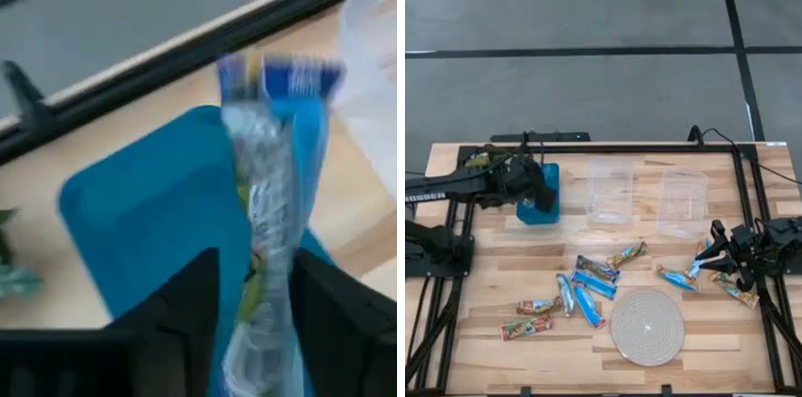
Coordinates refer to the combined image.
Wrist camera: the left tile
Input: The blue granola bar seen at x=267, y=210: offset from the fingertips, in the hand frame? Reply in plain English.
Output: The gripper-frame move from the fingertips to the blue granola bar seen at x=267, y=210 is 0.2 cm right, 2.1 cm up and 0.8 cm back.
